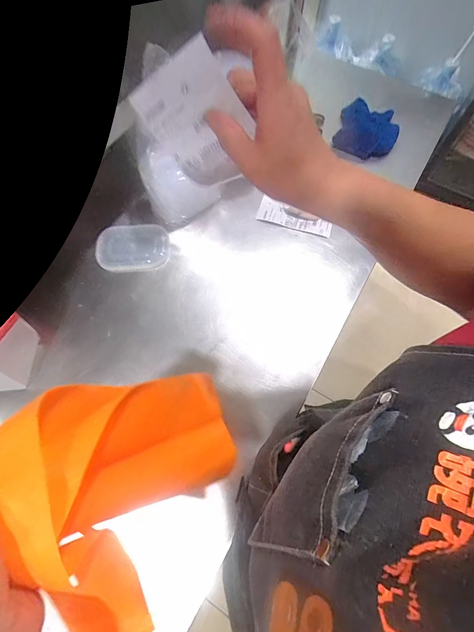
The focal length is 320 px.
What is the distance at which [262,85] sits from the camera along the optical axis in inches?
8.39

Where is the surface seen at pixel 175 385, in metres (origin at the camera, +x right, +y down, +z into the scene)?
(-0.063, 0.071, 0.329)

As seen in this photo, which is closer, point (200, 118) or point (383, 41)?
point (200, 118)

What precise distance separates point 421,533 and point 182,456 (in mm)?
250

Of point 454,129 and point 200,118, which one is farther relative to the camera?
point 454,129

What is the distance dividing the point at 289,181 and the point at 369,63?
4.113ft

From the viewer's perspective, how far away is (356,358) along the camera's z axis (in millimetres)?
1250

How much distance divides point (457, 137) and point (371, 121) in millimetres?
790

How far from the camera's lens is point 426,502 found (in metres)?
0.144

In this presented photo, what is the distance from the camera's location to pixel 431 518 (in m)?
0.139

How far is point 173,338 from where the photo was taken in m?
0.575

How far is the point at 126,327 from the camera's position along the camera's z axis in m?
0.583

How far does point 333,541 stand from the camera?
155 mm

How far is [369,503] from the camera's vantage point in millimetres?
156

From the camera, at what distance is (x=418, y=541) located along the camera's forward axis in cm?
13.6

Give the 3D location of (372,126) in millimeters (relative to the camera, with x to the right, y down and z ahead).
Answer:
(288, -404, 688)

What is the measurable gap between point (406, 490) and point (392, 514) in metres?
0.013

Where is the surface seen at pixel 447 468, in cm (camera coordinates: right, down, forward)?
(9.6, 6.9, 14.7)

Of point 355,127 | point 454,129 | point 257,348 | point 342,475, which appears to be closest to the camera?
point 342,475

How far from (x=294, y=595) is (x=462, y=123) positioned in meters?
1.538

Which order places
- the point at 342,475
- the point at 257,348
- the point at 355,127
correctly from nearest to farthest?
1. the point at 342,475
2. the point at 257,348
3. the point at 355,127

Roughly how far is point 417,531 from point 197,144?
0.296 metres

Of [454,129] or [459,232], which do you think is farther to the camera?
[454,129]
